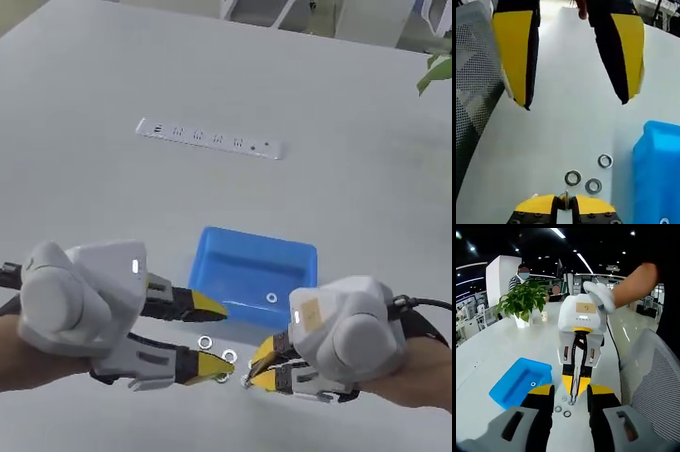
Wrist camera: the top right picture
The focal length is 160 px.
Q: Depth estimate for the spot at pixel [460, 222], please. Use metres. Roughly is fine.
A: The spot at pixel [460, 222] sits about 0.12 m away.
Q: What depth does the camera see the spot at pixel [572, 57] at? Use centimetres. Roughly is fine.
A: I'd say 34 cm.
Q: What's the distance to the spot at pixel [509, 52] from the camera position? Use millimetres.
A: The depth is 66 mm.
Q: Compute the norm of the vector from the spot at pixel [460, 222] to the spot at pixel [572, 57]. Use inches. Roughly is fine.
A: About 14 in, straight-line.
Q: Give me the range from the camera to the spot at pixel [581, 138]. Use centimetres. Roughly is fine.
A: Roughly 21 cm from the viewpoint.
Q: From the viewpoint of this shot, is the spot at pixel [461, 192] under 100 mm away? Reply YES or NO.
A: NO
